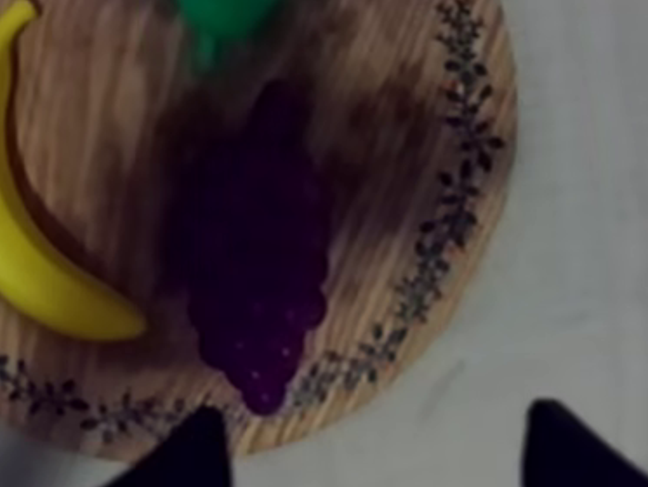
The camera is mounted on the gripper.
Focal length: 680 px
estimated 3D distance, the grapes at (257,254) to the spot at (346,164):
6.6 cm
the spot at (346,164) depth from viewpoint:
28.7 cm
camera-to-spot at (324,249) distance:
25.6 cm
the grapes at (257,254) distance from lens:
24.4 cm
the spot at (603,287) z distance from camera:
31.6 cm
